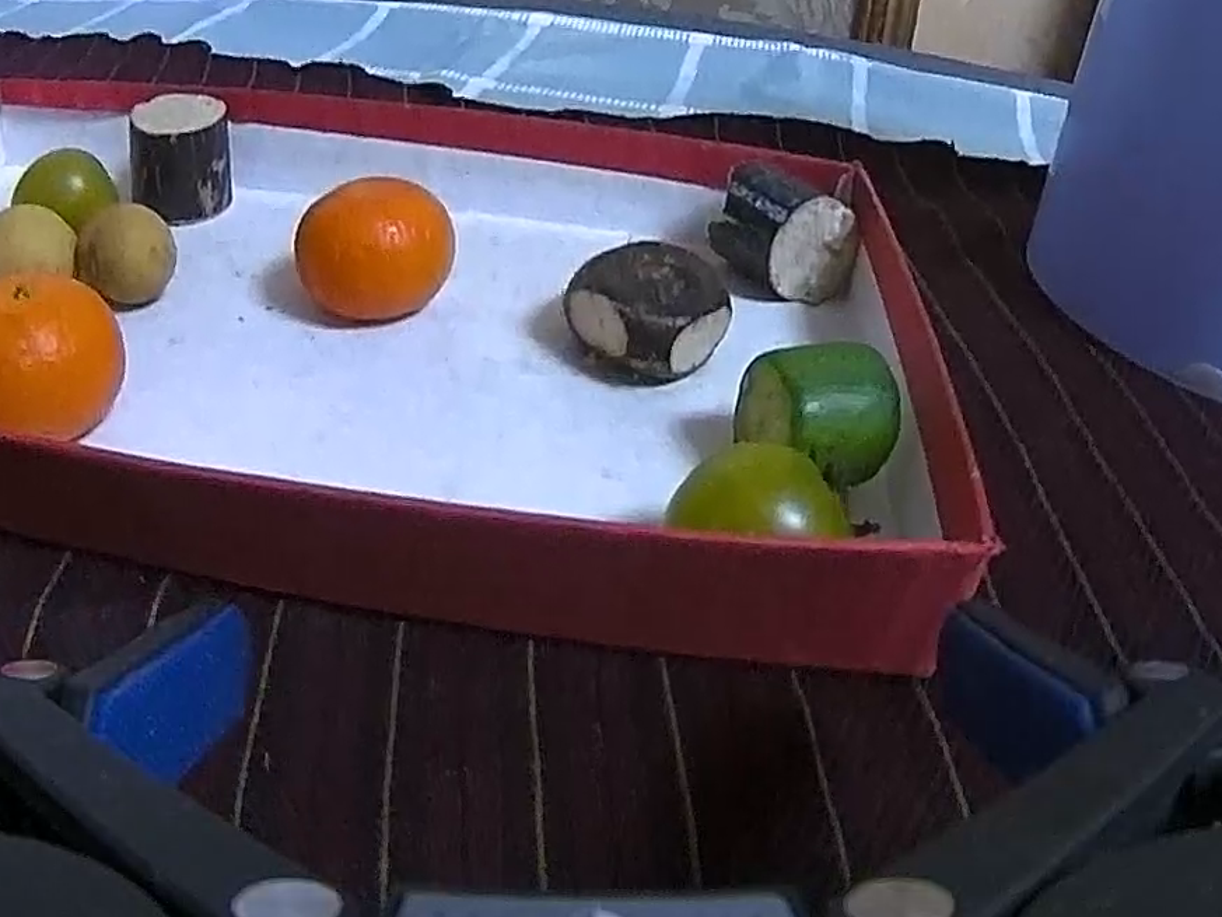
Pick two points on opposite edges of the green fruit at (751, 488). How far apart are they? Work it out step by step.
Real size: about 2.8 cm
Endpoints: (682, 483), (835, 495)
Size in pixels = sqrt((835 - 682)^2 + (495 - 483)^2) = 153 px
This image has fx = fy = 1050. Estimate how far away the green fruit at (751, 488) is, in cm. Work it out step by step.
Distance = focal length * real size / size in pixels = 1050 * 2.8 / 153 = 19.2 cm
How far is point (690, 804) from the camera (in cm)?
15.8
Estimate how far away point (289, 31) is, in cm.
53.8
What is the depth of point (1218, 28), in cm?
26.1
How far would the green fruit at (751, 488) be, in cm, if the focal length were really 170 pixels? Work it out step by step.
Distance = focal length * real size / size in pixels = 170 * 2.8 / 153 = 3.1 cm
